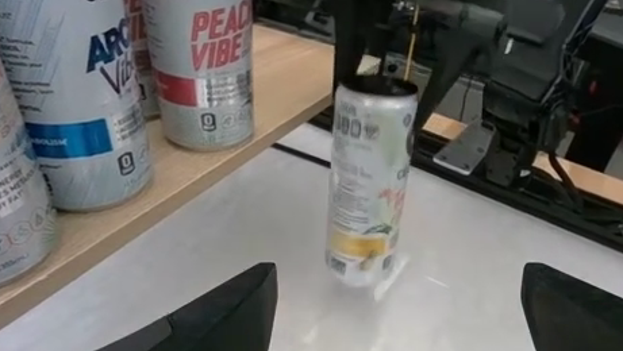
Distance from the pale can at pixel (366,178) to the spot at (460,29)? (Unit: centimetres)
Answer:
11.2 centimetres
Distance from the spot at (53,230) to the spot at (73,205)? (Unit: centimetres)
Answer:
2.2 centimetres
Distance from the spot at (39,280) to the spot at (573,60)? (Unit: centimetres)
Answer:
48.0 centimetres
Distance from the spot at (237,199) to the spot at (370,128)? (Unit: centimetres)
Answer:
24.7 centimetres
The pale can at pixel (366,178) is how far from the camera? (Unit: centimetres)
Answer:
29.7 centimetres
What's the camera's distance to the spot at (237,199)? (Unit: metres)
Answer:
0.490 metres
